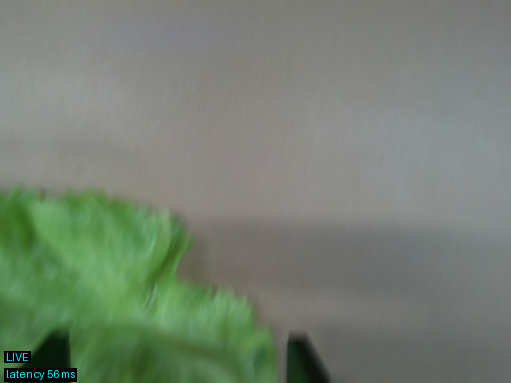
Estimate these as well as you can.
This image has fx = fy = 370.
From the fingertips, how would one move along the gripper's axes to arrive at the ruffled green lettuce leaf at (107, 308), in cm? 3 cm to the left; 2 cm up; 0 cm forward
